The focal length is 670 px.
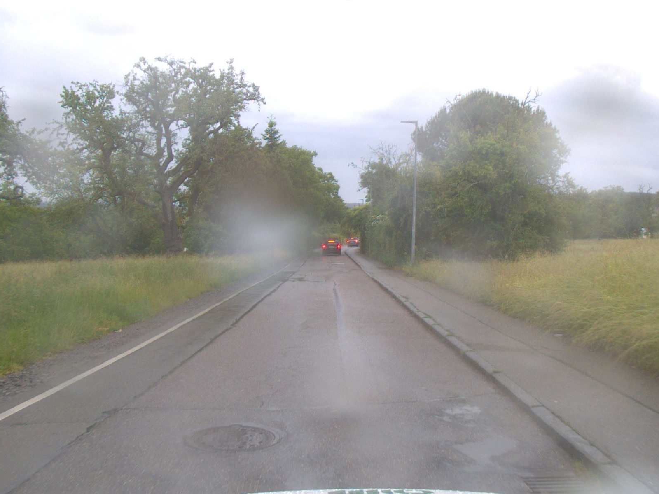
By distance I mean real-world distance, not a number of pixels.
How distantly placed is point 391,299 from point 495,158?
9974 millimetres

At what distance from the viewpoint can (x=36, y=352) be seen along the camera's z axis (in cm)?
922

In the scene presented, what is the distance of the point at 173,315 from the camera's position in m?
14.8

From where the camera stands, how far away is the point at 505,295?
12193 millimetres

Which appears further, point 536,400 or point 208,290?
point 208,290

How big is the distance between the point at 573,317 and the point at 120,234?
5060cm

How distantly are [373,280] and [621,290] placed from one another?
17279mm

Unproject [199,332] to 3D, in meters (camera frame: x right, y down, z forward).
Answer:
(-2.31, 1.45, 11.95)

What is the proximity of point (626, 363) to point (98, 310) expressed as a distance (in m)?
9.74

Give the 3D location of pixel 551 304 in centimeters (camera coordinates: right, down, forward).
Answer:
(352, 86, 1047)

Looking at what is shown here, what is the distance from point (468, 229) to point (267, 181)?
24.0 m

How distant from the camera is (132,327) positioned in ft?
42.8

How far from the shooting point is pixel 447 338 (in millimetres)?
10601

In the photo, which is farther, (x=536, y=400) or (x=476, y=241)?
(x=476, y=241)

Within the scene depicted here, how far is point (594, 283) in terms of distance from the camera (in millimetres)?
10616

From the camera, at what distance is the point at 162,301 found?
16.1 meters

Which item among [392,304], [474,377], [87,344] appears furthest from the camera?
[392,304]

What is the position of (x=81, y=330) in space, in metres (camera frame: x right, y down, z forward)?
(-4.16, 1.33, 11.30)

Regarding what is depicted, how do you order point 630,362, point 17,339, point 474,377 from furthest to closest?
point 17,339
point 474,377
point 630,362

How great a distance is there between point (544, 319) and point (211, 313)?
7.37 metres

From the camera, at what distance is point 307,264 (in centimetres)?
4437

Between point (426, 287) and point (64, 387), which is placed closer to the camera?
point (64, 387)

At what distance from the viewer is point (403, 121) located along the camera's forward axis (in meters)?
27.8
